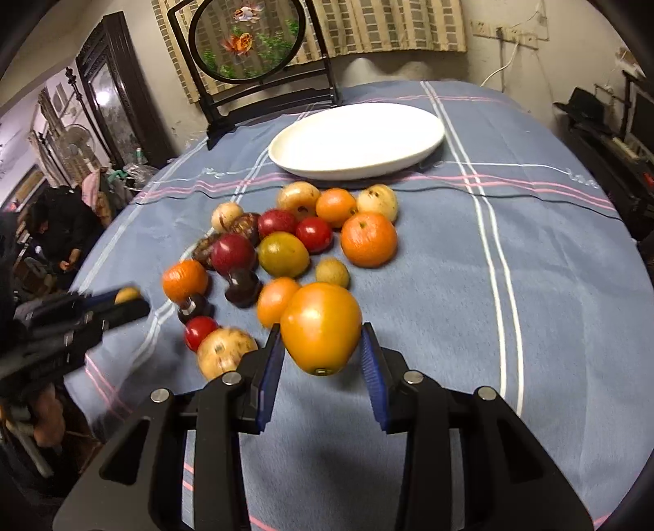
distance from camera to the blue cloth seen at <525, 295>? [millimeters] 142 mm
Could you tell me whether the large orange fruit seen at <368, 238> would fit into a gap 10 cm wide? Yes
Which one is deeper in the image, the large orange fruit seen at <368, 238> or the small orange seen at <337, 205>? The small orange
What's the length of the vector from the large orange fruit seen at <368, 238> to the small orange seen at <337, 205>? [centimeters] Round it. 6 cm
